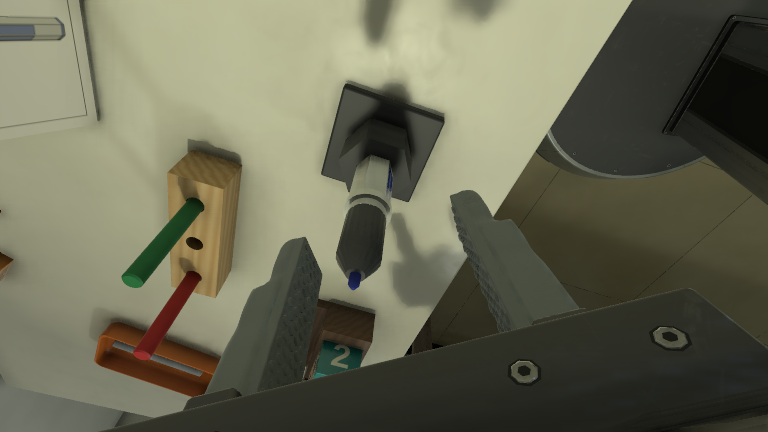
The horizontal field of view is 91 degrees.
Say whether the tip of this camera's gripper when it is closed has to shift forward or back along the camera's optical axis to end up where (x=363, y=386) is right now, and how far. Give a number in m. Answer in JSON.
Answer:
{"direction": "back", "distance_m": 0.091}

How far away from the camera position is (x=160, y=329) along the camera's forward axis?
31.0cm

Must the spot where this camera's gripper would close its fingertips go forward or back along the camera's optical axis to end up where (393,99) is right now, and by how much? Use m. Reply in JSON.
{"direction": "forward", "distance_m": 0.132}

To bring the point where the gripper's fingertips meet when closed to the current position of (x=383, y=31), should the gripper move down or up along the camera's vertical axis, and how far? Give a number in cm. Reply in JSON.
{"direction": "up", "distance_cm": 13.5}

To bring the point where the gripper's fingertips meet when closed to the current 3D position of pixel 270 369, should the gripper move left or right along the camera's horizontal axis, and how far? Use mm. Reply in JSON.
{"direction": "left", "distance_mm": 28}

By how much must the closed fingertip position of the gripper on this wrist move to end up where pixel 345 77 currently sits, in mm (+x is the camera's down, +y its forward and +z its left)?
(-111, 126, 28)

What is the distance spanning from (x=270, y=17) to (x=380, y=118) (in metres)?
0.101

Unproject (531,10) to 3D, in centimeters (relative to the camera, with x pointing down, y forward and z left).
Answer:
(-13.3, 24.4, -9.5)

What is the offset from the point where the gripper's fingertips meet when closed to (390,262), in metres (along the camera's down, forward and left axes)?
(0.040, 0.235, -0.007)

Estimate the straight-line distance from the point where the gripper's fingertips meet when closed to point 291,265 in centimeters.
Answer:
3.9

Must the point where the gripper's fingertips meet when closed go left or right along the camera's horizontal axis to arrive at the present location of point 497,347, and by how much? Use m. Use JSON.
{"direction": "right", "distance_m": 0.019}

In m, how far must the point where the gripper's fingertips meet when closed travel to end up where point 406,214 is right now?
0.198

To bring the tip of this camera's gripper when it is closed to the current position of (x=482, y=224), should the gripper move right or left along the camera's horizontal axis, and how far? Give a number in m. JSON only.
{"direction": "right", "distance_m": 0.031}

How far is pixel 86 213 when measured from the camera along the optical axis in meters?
0.380

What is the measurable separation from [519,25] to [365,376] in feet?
0.848

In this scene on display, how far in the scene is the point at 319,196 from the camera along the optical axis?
345mm

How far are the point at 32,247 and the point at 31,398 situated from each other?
0.523m

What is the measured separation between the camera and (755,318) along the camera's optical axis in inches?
58.62

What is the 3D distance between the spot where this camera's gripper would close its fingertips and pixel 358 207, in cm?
6.8

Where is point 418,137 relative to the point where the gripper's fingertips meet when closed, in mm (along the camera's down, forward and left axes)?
(-69, 139, -27)
